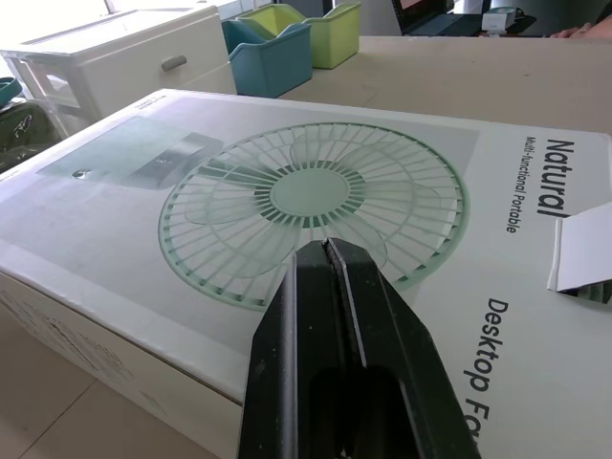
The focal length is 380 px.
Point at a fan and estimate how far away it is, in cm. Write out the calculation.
Location: (370, 186)
Endpoints: (160, 234), (465, 191)
Apparent size = √((465 - 160)² + (234 - 191)²) = 308 px
True size ≈ 10.7 cm
Depth = focal length × true size / apparent size = 380 × 10.7 / 308 = 13.2 cm
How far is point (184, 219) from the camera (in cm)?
13.4
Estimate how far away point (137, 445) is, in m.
0.155
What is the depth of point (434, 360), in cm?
6.4
